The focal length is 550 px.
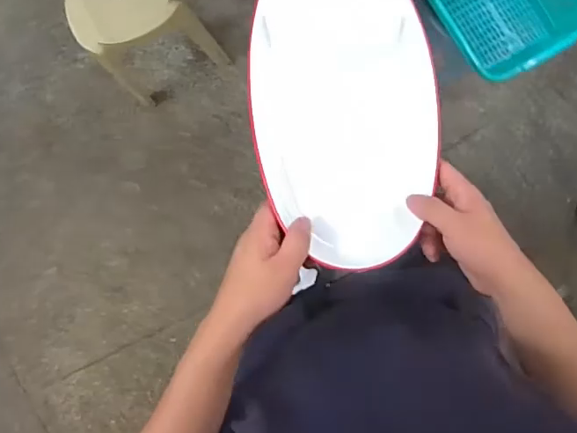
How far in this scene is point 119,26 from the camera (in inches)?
41.51

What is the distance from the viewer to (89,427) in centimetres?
153.0

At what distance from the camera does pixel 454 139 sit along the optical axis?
1515mm

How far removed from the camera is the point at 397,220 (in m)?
0.505

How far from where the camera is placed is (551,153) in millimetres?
1454

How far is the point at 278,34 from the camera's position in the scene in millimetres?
522

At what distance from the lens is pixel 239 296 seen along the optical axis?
0.455 meters

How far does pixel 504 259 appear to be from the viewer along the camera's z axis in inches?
17.93
